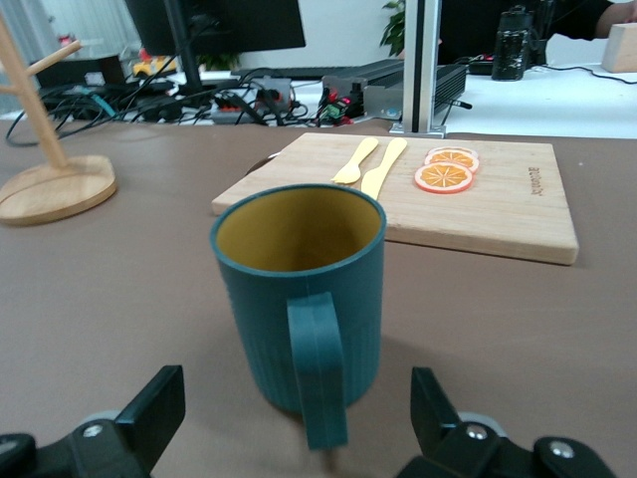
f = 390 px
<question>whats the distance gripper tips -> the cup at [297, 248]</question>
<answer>Approx. 8.9 centimeters</answer>
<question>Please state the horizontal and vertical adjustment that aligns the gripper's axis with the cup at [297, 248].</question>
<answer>0.4 centimeters to the left, 5.3 centimeters up</answer>
